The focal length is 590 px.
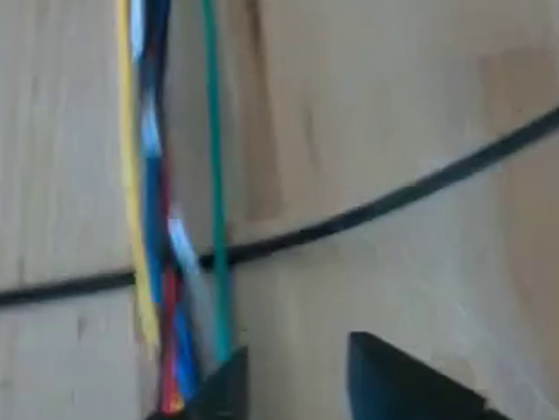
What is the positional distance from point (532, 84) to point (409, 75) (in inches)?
1.48

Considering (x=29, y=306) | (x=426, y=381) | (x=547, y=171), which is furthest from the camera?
(x=547, y=171)

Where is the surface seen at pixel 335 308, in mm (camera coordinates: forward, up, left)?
(156, -26, -15)

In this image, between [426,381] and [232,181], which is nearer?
[426,381]

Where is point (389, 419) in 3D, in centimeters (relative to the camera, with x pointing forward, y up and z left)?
(8.2, -3.0, -1.6)

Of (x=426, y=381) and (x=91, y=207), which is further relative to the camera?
(x=91, y=207)

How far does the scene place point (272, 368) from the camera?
150 millimetres

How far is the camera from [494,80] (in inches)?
7.17

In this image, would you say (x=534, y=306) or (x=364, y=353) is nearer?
(x=364, y=353)

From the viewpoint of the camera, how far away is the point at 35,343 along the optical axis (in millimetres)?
146

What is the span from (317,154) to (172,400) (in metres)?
0.078

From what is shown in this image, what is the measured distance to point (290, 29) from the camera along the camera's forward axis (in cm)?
18.1

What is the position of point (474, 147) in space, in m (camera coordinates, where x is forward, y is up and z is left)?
(0.175, 0.018, -0.056)

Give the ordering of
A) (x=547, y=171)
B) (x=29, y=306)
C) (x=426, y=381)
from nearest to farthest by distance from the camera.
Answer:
(x=426, y=381), (x=29, y=306), (x=547, y=171)

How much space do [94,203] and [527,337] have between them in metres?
0.123

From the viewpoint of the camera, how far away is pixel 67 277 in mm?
152

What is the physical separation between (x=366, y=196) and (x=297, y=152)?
2.3 cm

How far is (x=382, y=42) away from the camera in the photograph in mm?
182

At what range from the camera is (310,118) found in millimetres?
173

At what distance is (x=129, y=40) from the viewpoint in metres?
0.175

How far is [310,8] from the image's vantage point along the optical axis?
0.603 feet

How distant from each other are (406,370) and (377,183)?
88mm

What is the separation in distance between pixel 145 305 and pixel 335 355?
5.2 centimetres
